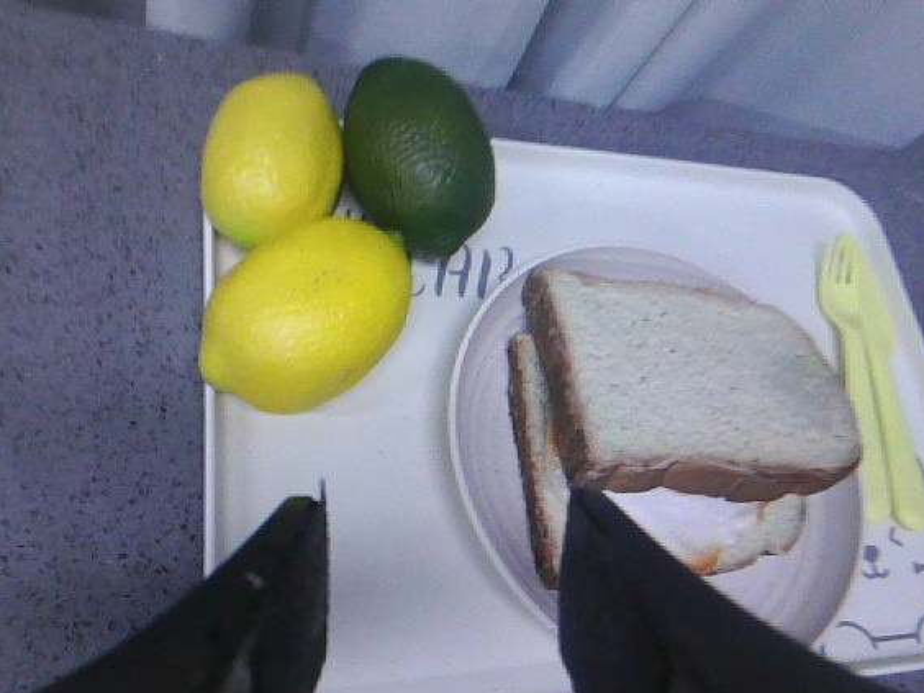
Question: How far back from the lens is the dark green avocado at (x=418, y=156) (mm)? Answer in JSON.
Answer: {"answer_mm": 326}

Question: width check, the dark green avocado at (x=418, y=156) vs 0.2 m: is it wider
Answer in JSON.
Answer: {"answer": false}

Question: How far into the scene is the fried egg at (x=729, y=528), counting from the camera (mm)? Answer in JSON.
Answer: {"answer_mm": 349}

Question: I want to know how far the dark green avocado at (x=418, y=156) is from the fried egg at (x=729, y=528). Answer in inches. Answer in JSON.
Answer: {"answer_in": 8.1}

